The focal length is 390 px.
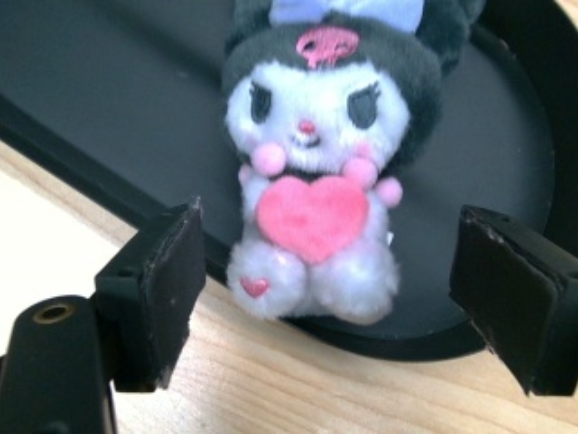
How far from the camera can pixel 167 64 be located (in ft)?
0.529

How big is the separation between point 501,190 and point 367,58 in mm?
92

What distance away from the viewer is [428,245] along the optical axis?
160 mm

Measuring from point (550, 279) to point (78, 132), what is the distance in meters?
0.164

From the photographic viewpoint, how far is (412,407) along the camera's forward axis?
156mm

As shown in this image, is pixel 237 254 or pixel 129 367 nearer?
pixel 129 367

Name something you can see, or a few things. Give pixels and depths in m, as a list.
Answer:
- plush doll [324,163]: 0.115 m

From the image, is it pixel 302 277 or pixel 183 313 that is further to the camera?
pixel 302 277

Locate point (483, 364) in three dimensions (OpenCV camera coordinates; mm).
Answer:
(80, 61, 160)

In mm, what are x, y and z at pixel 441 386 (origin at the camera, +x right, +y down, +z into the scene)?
(62, 69, 158)

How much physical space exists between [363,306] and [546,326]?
0.149 feet

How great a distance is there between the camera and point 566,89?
0.508ft

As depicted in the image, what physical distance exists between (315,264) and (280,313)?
19mm

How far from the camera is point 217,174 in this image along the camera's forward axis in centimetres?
15.9

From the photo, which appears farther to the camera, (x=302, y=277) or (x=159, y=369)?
(x=302, y=277)

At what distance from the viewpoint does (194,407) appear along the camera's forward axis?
0.494 feet

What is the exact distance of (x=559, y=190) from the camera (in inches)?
6.34

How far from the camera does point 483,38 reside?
170mm
